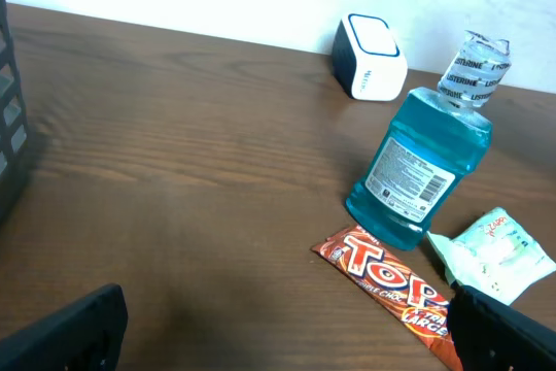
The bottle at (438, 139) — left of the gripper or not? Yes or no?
no
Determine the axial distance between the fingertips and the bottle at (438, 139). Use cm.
15.8 centimeters
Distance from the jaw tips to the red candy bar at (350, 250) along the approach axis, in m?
0.151 meters
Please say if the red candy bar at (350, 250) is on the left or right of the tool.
right
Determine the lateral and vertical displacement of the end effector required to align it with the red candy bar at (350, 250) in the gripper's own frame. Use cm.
5.3 centimeters right, 9.5 centimeters down
